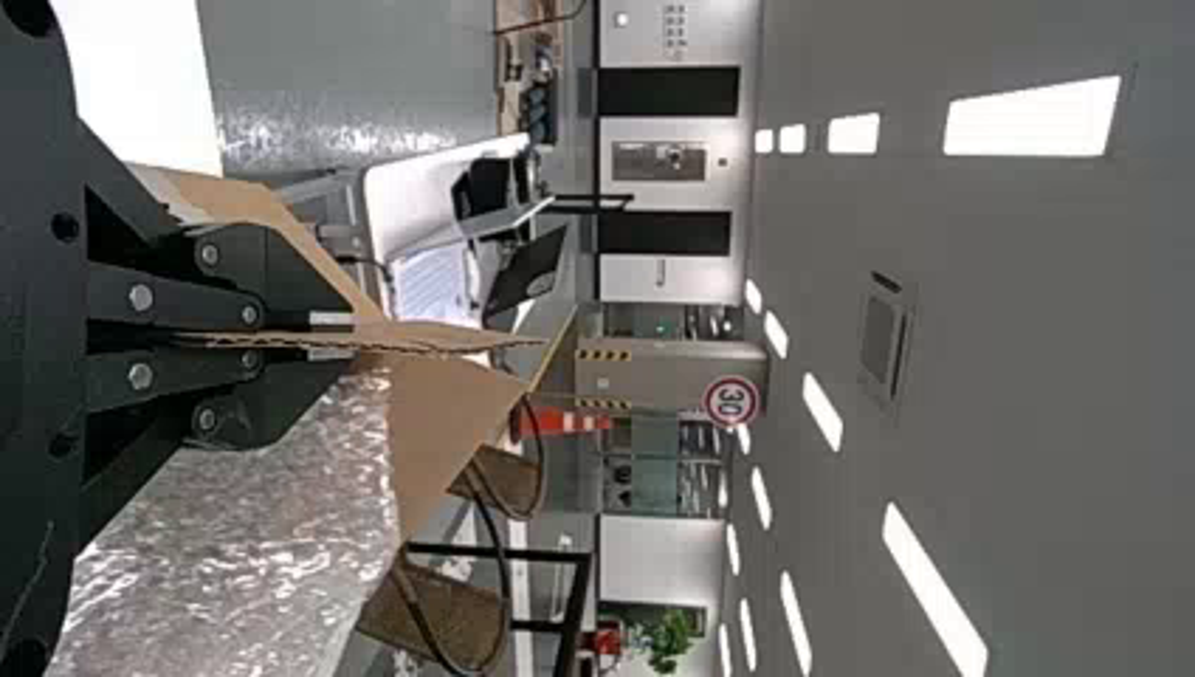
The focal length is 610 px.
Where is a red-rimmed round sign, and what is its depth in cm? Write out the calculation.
Location: (731, 393)
Endpoints: (703, 401), (759, 401)
Apparent size = 759 - 703 = 56 px
Physical size ≈ 48.2 cm
Depth = focal length * physical size / apparent size = 610 * 48.2 / 56 = 525.0 cm
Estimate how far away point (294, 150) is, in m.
2.086
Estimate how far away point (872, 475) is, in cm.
428.6
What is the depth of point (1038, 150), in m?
2.500
